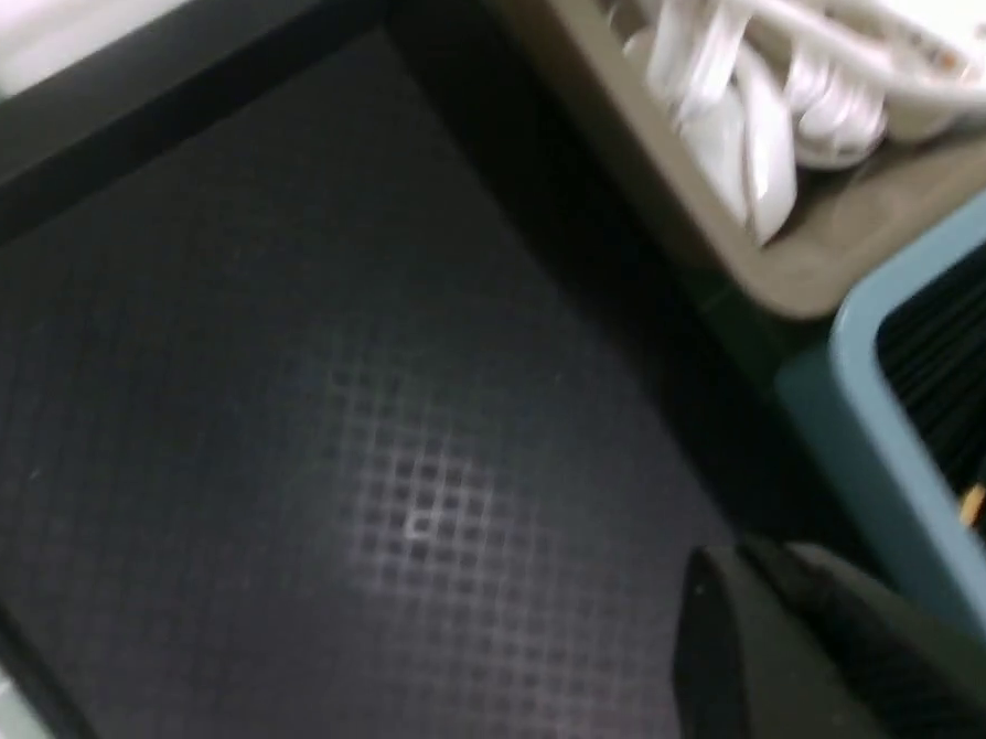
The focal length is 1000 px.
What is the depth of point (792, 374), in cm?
42.4
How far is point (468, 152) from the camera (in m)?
0.426
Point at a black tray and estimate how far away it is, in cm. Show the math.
Location: (282, 400)
Endpoints: (0, 657), (622, 203)
Span in pixels = √((622 - 0)² + (657 - 203)²) = 770 px
True span ≈ 30.4 cm
Distance from the camera = focal length · true span / span in pixels = 1000 · 30.4 / 770 = 39.5 cm
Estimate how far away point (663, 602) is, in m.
0.418
